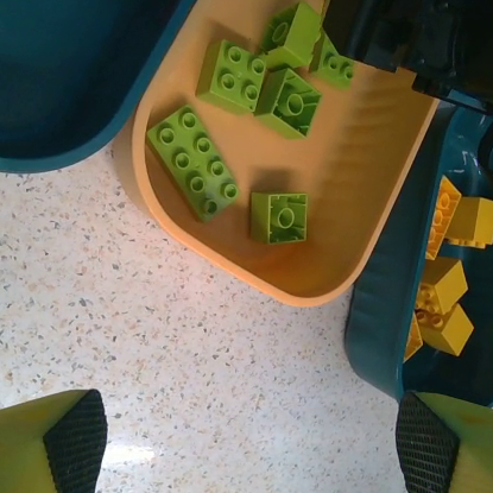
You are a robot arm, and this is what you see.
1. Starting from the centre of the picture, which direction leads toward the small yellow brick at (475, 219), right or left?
right
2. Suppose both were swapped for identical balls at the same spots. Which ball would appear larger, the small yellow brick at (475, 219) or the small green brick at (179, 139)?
the small green brick
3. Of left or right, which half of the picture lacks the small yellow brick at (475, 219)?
left
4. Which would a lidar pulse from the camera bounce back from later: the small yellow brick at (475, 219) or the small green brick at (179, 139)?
the small yellow brick
